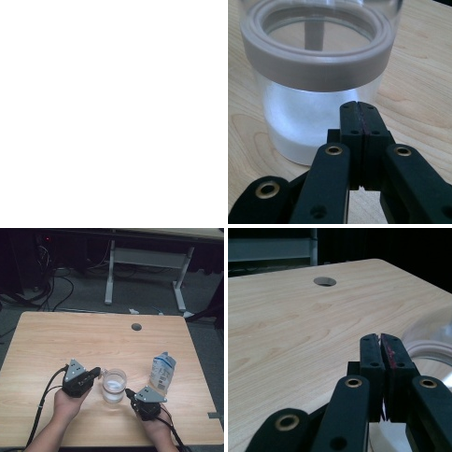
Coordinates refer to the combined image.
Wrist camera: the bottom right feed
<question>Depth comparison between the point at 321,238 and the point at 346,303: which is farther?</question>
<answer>point at 321,238</answer>
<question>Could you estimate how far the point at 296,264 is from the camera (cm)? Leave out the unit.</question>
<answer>168.1</answer>
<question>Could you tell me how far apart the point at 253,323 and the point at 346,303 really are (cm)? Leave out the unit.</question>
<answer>16.2</answer>
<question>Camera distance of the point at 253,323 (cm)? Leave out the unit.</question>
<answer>30.9</answer>
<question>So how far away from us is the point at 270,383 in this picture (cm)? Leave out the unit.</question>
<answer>23.0</answer>
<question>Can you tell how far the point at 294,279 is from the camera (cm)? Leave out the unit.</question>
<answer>43.6</answer>
